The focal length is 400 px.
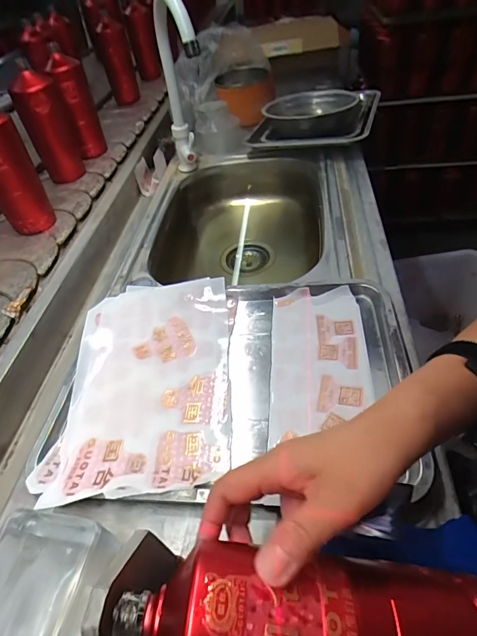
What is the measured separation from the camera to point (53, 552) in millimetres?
314

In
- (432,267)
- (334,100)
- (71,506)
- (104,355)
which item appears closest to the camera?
(71,506)

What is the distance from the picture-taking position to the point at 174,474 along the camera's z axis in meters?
0.379

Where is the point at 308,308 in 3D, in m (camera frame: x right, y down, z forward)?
(0.092, -0.013, 0.523)

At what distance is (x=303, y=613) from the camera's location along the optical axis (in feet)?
0.636

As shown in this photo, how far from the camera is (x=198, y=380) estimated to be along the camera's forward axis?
465 mm

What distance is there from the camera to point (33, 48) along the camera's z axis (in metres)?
1.052

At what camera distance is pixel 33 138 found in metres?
0.772

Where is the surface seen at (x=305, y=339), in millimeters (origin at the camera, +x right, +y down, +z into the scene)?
(82, 27, 486)

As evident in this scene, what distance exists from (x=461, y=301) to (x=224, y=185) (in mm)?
919

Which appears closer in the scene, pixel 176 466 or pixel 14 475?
pixel 176 466

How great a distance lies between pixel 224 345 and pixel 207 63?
0.761 m

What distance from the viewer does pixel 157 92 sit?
1115 millimetres

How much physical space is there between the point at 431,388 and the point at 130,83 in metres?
1.176

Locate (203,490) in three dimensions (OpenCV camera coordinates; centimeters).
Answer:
(-3.1, 15.4, 35.6)

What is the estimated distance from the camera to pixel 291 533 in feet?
0.679

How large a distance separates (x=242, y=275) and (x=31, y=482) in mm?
472

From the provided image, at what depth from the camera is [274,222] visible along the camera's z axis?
0.839 meters

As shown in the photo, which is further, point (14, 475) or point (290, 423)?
point (14, 475)

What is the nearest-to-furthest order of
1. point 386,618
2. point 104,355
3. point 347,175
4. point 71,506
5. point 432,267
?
point 386,618
point 71,506
point 104,355
point 347,175
point 432,267

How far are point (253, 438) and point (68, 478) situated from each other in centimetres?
18.4

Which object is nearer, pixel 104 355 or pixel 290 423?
pixel 290 423

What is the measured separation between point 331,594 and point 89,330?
0.417 metres
